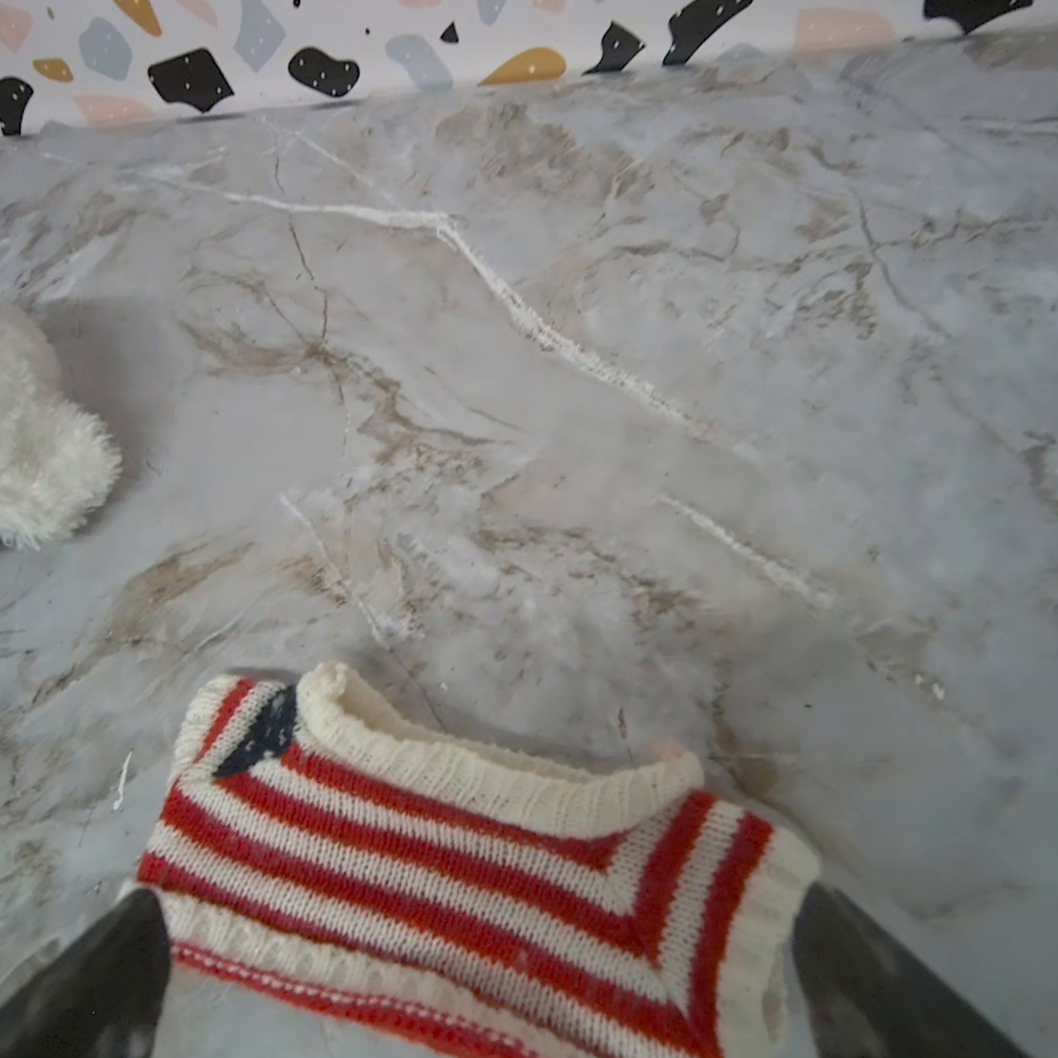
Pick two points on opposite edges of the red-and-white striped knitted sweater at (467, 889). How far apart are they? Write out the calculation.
True size ≈ 18.4 cm
Edges: (167, 799), (782, 984)
Size in pixels = √((782 − 167)² + (984 − 799)²) = 642 px
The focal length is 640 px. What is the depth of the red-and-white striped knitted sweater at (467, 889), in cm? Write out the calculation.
Depth = focal length × true size / size in pixels = 640 × 18.4 / 642 = 18.3 cm
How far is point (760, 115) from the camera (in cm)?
34.2
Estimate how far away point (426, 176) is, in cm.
36.3
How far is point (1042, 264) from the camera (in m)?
0.27
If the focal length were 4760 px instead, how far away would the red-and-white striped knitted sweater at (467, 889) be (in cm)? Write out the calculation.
Depth = focal length × true size / size in pixels = 4760 × 18.4 / 642 = 136.4 cm
